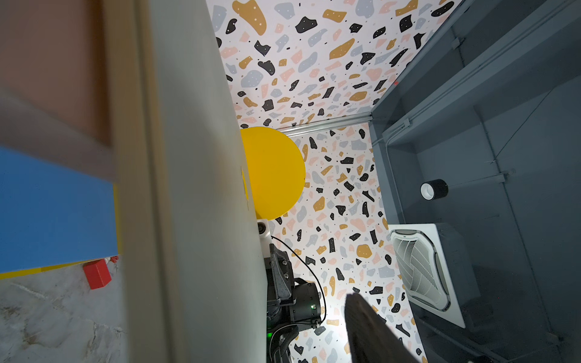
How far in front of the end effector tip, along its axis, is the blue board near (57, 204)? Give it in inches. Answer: roughly 7.2 in
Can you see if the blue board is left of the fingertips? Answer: yes
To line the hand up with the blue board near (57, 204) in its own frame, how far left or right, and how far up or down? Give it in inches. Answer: 12.6 in to the left, then 2.3 in down
